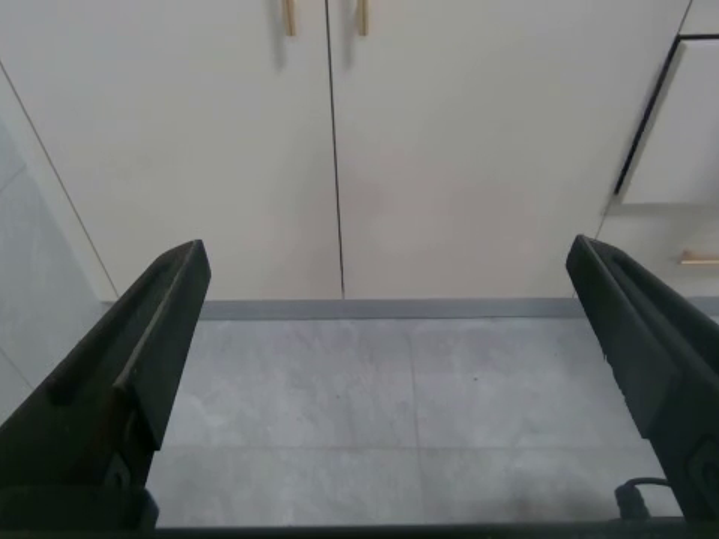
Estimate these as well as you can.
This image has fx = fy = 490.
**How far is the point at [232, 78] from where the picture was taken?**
about 23.8 in

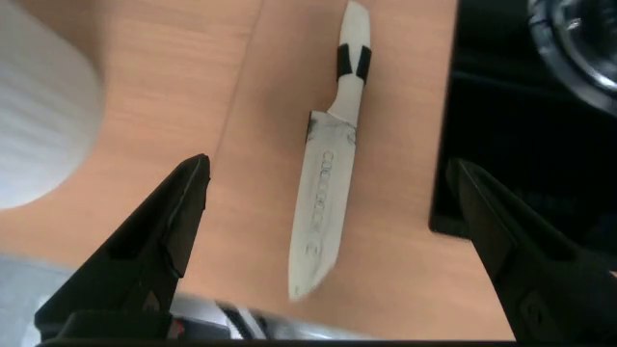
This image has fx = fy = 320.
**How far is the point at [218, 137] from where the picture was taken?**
about 11.5 in

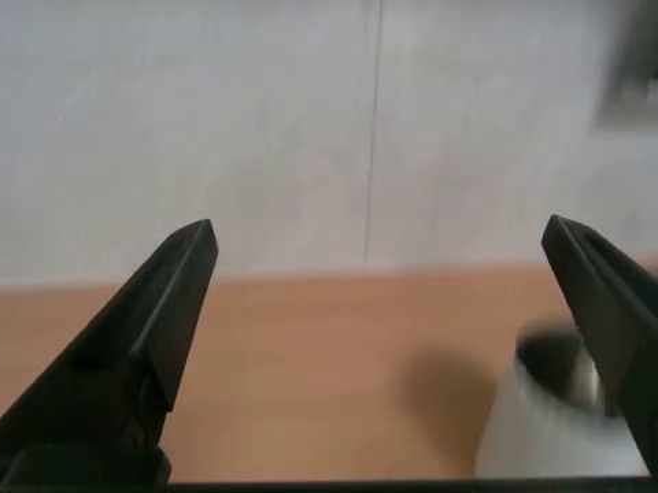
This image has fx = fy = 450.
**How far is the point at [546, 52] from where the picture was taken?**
about 28.6 in

